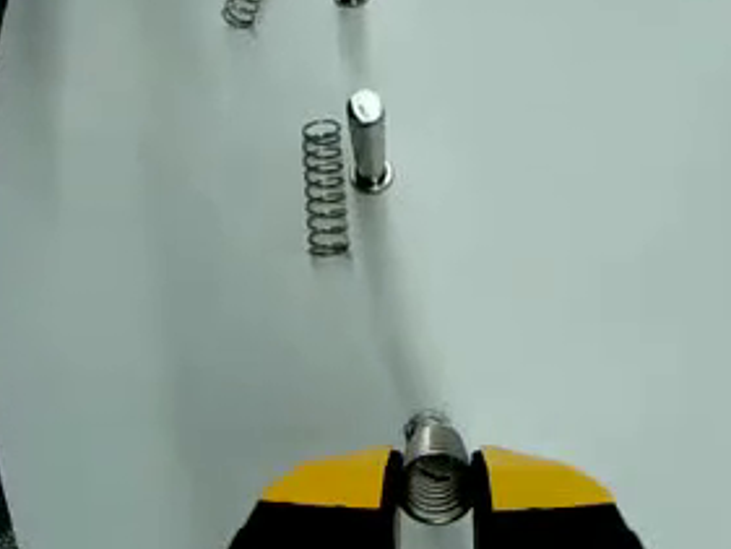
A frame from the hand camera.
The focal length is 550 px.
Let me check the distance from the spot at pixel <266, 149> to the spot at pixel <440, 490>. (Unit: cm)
15.3
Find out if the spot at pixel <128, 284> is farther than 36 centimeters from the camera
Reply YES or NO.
NO
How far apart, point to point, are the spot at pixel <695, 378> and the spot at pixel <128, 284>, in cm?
23.2
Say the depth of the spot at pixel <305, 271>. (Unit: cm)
20.8
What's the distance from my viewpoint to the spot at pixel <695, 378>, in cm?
19.1
